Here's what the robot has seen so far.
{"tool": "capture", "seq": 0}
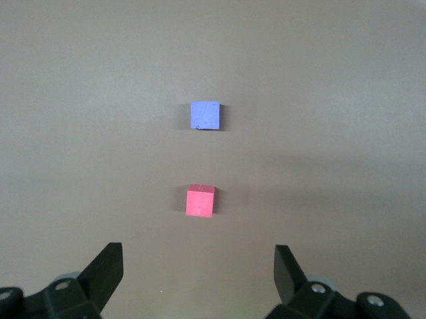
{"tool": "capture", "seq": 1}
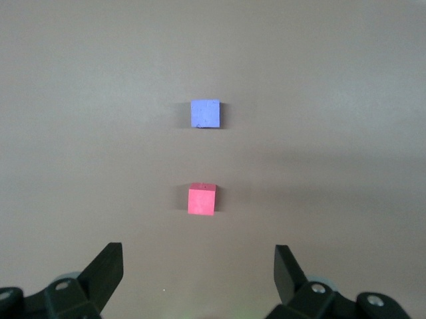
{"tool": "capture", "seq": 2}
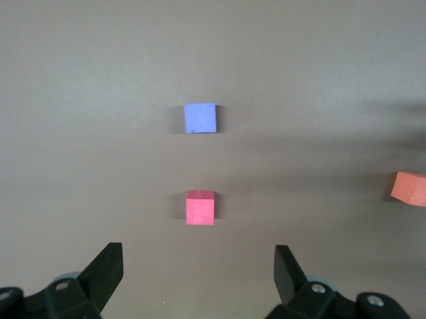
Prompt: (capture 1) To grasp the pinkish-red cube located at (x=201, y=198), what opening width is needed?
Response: About 6.4 centimeters.

